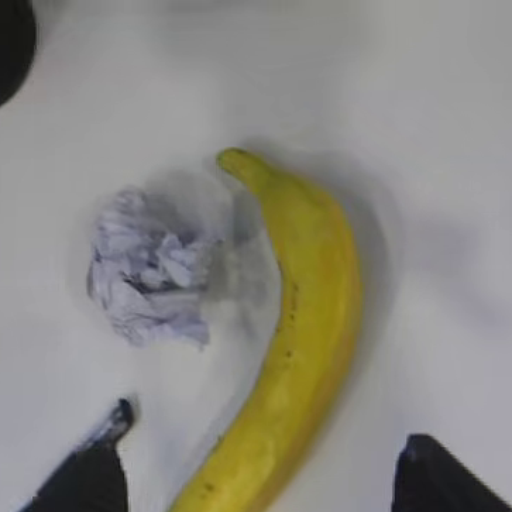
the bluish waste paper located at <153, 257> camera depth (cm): 30.5
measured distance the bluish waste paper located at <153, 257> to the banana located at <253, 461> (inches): 3.9
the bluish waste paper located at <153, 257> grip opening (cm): 5.3
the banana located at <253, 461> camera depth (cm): 28.9
